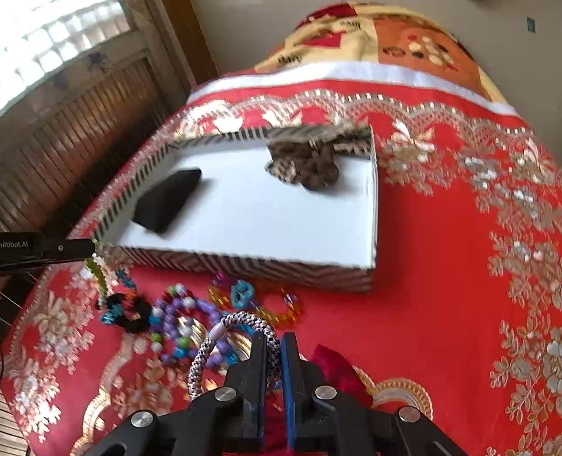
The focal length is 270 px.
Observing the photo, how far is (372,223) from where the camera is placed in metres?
0.234

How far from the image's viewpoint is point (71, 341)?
222mm

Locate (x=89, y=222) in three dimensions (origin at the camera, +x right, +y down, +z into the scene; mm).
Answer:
(-331, -24, 384)

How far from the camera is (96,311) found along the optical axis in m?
0.245

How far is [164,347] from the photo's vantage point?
7.85 inches

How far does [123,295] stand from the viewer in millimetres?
228

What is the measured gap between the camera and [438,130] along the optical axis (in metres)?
0.346

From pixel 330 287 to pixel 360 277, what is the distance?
2.8 centimetres

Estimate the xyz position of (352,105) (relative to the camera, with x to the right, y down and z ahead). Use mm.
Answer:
(117, -205, 399)

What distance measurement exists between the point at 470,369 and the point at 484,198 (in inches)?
8.09

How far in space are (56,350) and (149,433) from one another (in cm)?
30.8

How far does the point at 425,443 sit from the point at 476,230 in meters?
0.250

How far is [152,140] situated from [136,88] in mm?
236

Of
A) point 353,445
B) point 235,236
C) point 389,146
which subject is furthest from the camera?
point 389,146

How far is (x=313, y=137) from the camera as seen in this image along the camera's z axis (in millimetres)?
336

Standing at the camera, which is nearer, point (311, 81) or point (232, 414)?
point (232, 414)

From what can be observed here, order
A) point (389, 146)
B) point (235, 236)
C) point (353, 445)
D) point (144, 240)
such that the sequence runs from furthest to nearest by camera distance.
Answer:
point (389, 146)
point (144, 240)
point (235, 236)
point (353, 445)

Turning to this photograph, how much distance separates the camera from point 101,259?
0.997 feet

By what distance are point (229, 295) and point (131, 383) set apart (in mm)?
124

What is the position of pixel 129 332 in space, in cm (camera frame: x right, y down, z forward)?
(-14.6, 9.6, 21.4)

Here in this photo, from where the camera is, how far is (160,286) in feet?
0.819

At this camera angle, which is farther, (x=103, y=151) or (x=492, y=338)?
(x=103, y=151)

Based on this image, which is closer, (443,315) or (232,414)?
(232,414)
